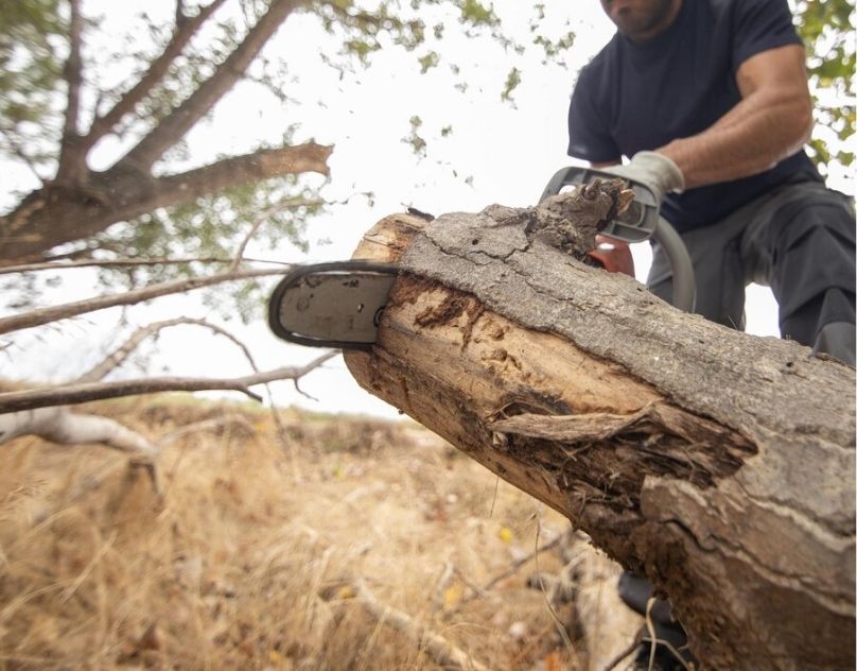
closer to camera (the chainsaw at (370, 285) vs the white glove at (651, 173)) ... the chainsaw
